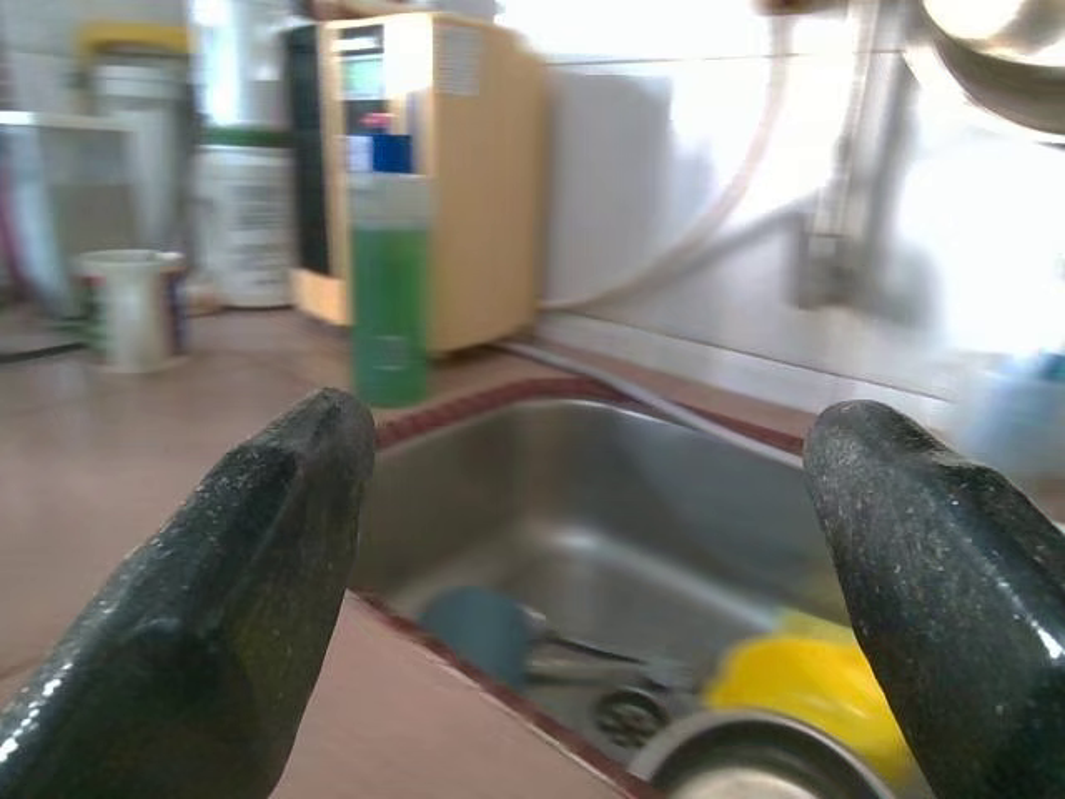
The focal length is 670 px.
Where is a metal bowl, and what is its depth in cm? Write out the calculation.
Position in the image: (711, 756)
Endpoints: (638, 754), (852, 754)
Size in the image = 852 - 638 = 214 px
Real size ≈ 11.0 cm
Depth = focal length · real size / size in the image = 670 · 11.0 / 214 = 34.4 cm
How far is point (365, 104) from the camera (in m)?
0.565
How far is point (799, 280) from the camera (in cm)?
47.9
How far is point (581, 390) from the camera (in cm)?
60.0
